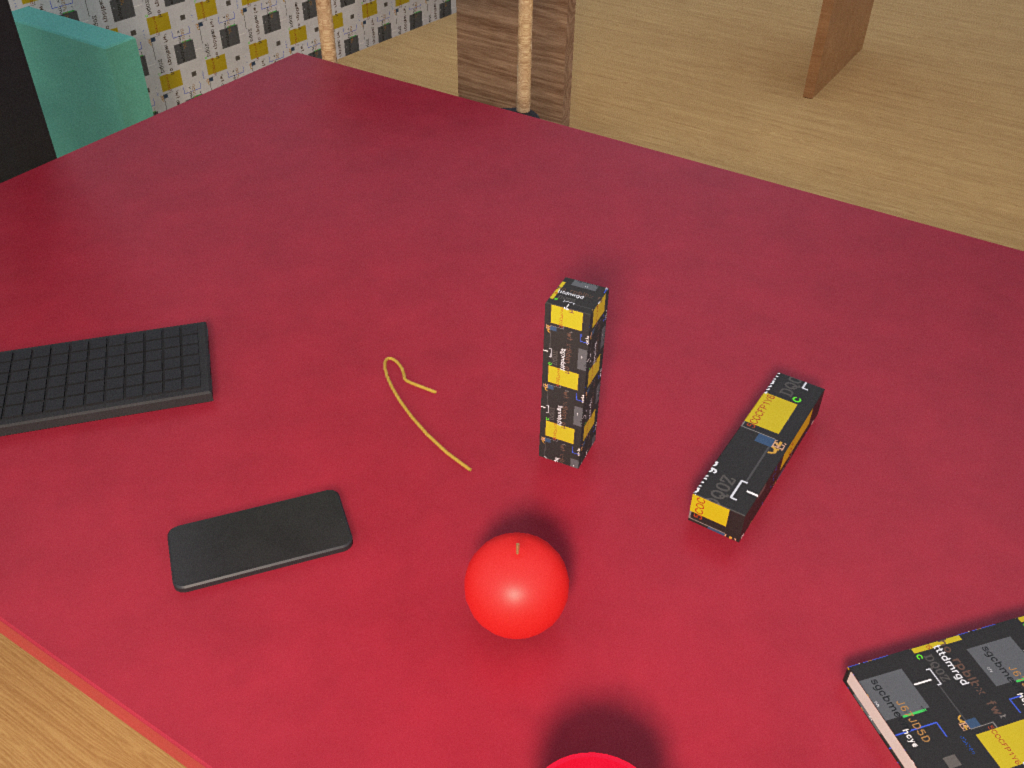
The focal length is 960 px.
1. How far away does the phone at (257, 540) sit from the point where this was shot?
Maybe 833 millimeters.
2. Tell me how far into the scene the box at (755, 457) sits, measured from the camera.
883 millimeters, roughly.
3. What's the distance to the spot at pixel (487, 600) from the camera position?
The depth is 726 millimeters.
